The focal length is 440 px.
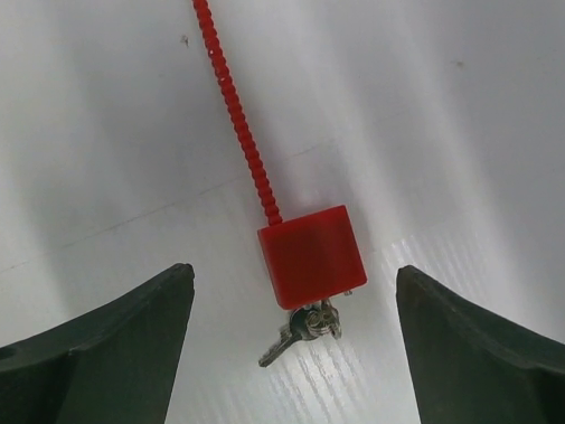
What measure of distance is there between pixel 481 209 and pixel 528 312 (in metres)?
0.05

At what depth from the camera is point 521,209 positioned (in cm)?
18.1

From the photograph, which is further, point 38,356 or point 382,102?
point 382,102

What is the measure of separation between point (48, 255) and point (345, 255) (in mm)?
108

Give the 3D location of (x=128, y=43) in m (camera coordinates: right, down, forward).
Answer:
(-0.056, -0.062, 0.162)

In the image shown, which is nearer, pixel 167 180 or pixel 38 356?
pixel 38 356

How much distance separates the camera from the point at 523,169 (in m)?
0.18

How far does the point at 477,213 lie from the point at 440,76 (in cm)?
5.8

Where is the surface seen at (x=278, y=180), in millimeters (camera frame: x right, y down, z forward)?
(-2, -12, 170)

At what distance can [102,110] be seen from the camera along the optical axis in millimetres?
162

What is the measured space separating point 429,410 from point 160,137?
0.13 meters

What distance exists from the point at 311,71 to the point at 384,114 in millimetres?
34

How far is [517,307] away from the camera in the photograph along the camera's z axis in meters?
0.18

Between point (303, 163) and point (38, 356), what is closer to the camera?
point (38, 356)

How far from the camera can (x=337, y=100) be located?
0.561 ft

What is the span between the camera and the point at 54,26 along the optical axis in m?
0.16

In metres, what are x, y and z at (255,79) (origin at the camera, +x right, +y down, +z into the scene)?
(-0.010, -0.050, 0.168)

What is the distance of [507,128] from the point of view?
179 mm

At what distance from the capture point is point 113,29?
16.2cm

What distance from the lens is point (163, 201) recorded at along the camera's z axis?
0.544 feet
